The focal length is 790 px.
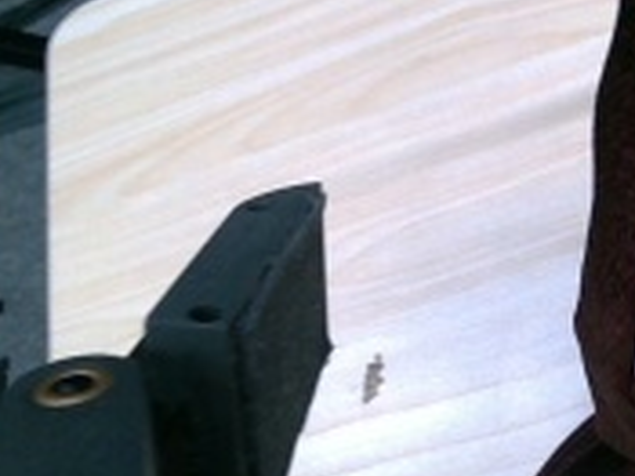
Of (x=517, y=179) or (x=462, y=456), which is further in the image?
(x=517, y=179)

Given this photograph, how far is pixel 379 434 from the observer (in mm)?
241

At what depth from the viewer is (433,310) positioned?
253 millimetres

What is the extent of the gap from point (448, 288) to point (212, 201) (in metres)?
0.099

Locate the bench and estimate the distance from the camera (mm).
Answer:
(400,85), 300 mm

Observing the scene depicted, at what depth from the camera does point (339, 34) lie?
324mm

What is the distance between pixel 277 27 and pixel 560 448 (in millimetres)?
209

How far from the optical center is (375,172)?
0.286 meters

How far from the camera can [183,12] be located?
360mm

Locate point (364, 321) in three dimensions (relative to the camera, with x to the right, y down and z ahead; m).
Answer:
(0.016, 0.027, 0.260)

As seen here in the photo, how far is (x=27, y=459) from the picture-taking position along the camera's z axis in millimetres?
70

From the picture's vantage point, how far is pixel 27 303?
3.707 ft

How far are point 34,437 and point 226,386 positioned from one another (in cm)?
1.8

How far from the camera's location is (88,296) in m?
0.305

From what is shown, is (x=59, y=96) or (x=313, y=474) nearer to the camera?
(x=313, y=474)

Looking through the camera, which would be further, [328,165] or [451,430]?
[328,165]

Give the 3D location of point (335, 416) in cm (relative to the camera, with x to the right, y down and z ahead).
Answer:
(0.7, 5.5, 24.9)

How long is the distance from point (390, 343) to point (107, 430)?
18.6 cm
